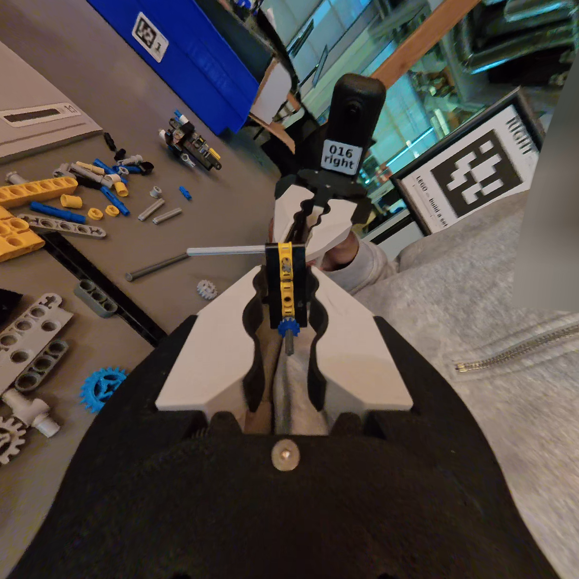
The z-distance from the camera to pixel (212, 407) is 0.063 m.
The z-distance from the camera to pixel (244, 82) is 0.354 m.
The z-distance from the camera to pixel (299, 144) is 2.281 m.
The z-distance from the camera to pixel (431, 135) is 4.545 m.
